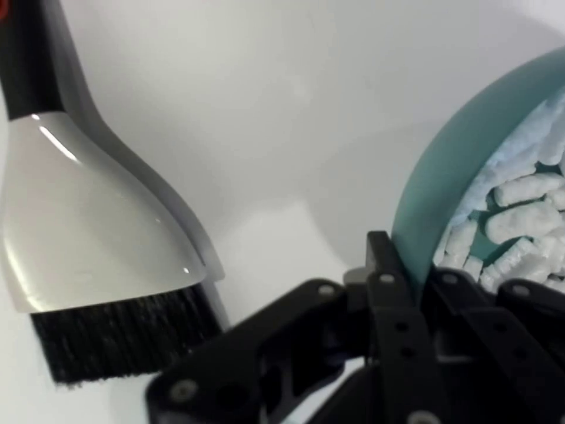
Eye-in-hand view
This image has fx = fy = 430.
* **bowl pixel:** (453, 162)
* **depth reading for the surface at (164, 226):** 0.29m
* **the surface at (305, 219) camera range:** 0.28m
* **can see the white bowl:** No
